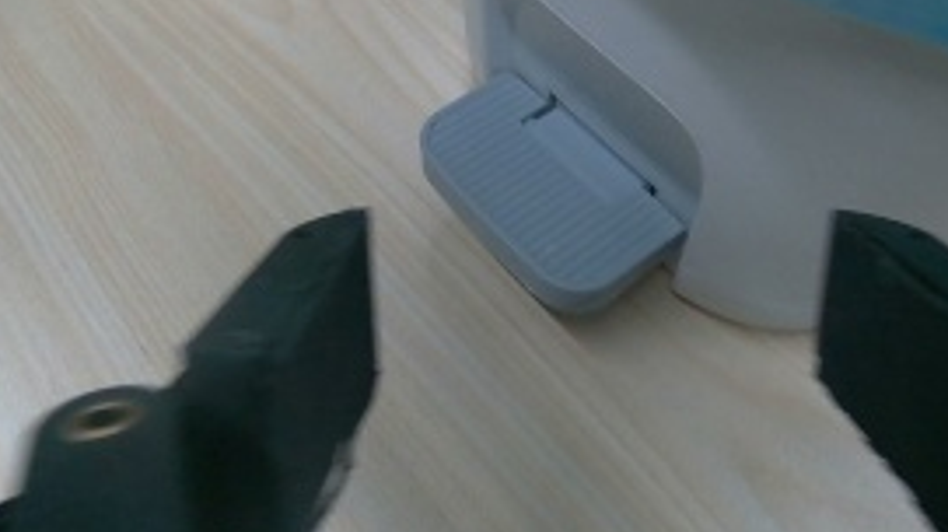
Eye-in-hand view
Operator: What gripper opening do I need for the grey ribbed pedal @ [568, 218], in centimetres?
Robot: 4.1
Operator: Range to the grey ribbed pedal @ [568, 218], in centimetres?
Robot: 18.7
